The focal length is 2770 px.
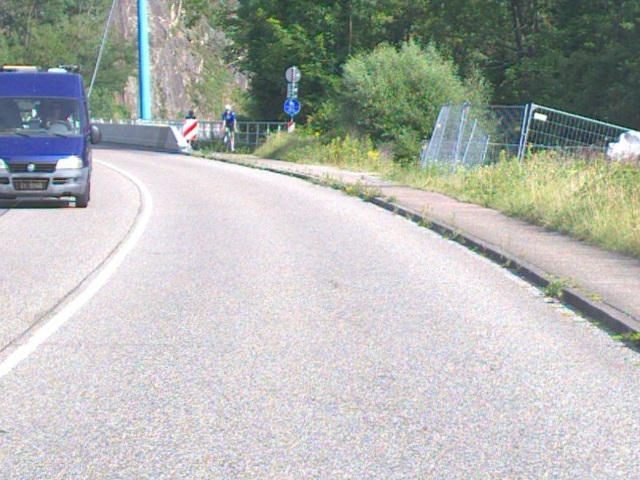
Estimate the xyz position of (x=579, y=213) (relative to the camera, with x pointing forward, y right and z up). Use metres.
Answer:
(36.53, 3.44, 0.34)

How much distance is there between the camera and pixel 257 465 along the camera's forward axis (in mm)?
12725

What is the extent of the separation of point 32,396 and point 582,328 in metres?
6.28

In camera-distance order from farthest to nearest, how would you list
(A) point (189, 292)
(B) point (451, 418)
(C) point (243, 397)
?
(A) point (189, 292)
(C) point (243, 397)
(B) point (451, 418)

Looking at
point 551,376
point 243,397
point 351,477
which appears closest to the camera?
point 351,477

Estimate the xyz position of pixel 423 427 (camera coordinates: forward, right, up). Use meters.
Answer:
(14.17, 0.53, -0.95)

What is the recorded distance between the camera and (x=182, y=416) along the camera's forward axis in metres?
14.8

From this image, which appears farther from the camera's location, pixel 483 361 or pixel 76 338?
pixel 76 338

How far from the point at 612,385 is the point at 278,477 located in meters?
4.60

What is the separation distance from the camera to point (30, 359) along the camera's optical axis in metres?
18.3

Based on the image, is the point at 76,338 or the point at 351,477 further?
the point at 76,338

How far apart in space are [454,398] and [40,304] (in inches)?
336

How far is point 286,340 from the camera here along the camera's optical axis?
1978cm

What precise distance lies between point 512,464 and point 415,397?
3035 millimetres

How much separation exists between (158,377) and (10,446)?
3.68 m

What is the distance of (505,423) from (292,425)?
3.63ft

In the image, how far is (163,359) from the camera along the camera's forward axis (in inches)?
725

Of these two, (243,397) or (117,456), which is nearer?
(117,456)

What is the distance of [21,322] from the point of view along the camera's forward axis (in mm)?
21602

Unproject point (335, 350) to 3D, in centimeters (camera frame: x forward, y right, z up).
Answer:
(1903, 11, -75)

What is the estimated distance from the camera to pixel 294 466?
12.6 m

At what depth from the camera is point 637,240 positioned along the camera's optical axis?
3141 cm

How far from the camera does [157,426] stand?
47.1 ft
